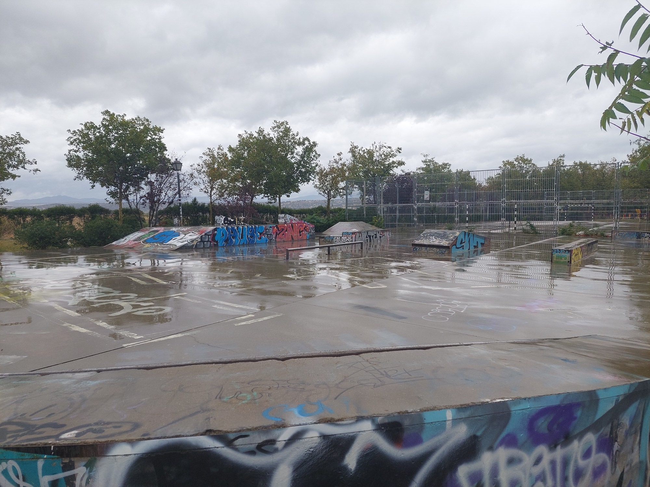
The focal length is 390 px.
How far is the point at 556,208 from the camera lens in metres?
22.6

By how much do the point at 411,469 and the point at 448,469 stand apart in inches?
8.6

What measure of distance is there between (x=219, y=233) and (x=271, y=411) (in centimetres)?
1918

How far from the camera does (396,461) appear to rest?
79.5 inches

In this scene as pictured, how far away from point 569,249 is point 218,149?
24.0 metres

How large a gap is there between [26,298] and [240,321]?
511 centimetres

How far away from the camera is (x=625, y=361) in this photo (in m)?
3.01

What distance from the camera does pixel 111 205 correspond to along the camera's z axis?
86.1 ft

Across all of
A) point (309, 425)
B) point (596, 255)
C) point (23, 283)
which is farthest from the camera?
point (596, 255)

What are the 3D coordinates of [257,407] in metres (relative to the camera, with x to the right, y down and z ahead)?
(-0.38, 0.94, 2.21)

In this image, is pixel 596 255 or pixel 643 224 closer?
pixel 596 255

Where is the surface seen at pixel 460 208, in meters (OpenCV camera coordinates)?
(8.63, -2.23, 24.69)

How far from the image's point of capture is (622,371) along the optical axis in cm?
269

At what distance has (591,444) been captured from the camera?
238 cm

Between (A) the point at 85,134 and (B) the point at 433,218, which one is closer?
(A) the point at 85,134

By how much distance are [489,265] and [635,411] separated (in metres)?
10.0

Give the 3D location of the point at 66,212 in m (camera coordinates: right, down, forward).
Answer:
(-15.61, -1.89, 23.36)

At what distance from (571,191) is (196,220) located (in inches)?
998

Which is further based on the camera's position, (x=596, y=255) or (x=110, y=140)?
(x=110, y=140)

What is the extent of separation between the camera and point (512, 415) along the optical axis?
7.16 ft

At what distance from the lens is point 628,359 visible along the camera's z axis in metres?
3.06

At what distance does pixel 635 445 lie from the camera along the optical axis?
2.57 meters

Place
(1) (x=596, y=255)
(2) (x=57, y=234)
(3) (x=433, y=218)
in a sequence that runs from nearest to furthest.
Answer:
1. (1) (x=596, y=255)
2. (2) (x=57, y=234)
3. (3) (x=433, y=218)
